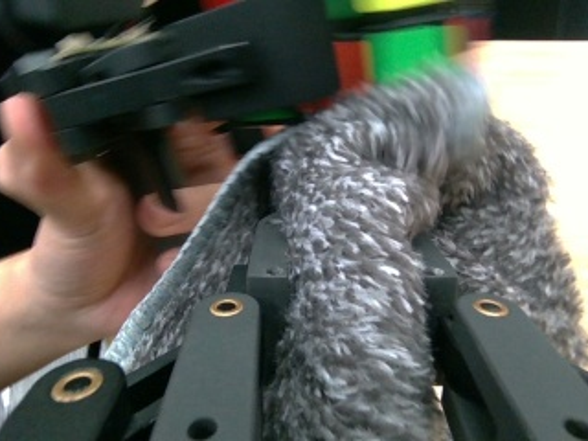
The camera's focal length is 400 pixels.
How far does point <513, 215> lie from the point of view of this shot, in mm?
103 mm
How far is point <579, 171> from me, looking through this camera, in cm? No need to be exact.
28 cm
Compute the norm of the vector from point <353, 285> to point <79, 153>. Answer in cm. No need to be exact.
8 cm
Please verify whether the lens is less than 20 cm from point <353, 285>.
yes
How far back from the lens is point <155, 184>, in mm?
138 mm
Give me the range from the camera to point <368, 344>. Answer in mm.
66 mm
